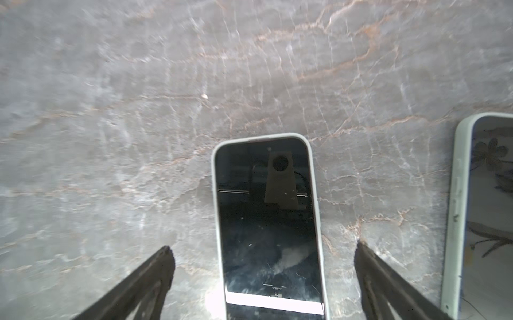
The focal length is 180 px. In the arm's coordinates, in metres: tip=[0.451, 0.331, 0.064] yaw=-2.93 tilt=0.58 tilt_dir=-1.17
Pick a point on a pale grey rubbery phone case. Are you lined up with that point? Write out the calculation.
Pale grey rubbery phone case: at (457, 220)
Spot straight below the gripper: (268, 229)
Error right in the picture ≈ 0.129 m
Error up in the picture ≈ 0.010 m
Picture right, in the arm's axes = (cos(yaw), sin(yaw)) = (cos(-2.93), sin(-2.93)) = (-0.978, -0.210)
Picture up, in the arm's axes = (-sin(yaw), cos(yaw)) = (0.210, -0.978)
Move = error right × picture right + error up × picture up = 0.129 × (-0.978, -0.210) + 0.010 × (0.210, -0.978) = (-0.124, -0.037) m
Target = tip + move = (0.451, 0.331) + (-0.124, -0.037) = (0.327, 0.294) m
Length of the move = √((-0.124)² + (-0.037)²) = 0.129 m
Lined up (within 0.02 m)? 0.129 ≥ 0.02, so no
